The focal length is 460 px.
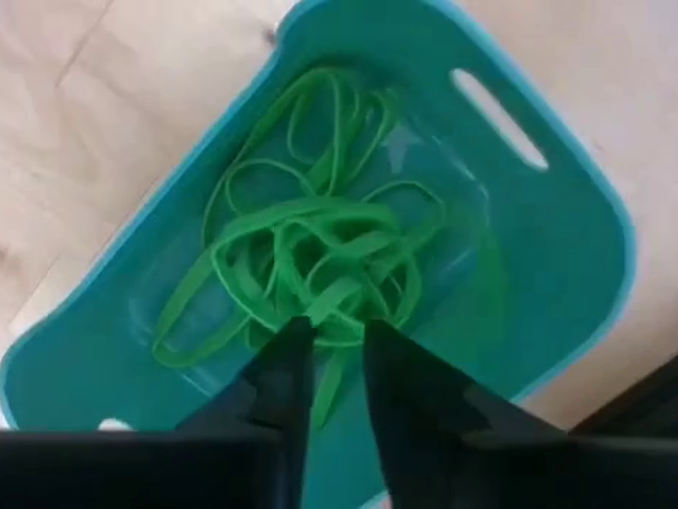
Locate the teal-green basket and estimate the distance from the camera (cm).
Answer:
(558, 303), 12.5 cm

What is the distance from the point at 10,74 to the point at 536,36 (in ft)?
0.559

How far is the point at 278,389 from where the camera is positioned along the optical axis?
6.9 cm

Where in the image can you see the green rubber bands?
[304, 255]

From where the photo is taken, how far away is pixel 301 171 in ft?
0.487

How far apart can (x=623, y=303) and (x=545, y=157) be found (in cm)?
3.8

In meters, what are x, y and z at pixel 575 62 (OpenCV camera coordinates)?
(0.074, -0.060, 0.150)

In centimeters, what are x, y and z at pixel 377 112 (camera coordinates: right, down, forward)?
(1.2, -4.4, 14.5)

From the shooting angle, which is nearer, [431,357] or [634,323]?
[431,357]

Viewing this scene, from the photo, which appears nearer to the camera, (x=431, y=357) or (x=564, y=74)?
(x=431, y=357)

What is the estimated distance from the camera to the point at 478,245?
0.160 m

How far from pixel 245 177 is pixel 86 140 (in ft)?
0.188

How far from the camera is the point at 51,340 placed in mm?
125

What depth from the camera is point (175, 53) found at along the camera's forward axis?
0.470 ft

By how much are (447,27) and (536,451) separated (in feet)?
0.262

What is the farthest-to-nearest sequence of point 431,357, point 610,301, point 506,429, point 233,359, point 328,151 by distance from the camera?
point 233,359 > point 328,151 > point 610,301 > point 431,357 > point 506,429

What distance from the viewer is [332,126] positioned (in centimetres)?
14.4

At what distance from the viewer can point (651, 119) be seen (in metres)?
0.157

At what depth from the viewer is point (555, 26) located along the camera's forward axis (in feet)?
0.481
